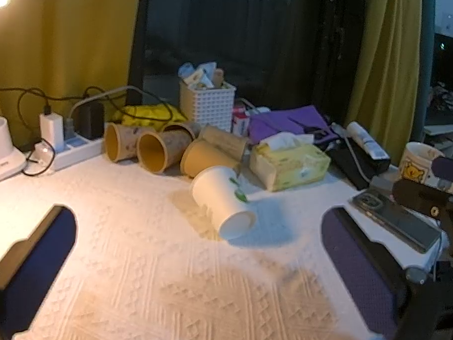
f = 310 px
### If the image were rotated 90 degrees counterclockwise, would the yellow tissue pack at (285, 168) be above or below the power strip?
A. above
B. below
A.

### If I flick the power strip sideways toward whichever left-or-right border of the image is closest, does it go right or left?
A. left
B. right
A.

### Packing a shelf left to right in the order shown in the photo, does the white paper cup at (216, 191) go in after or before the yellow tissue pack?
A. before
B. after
A.

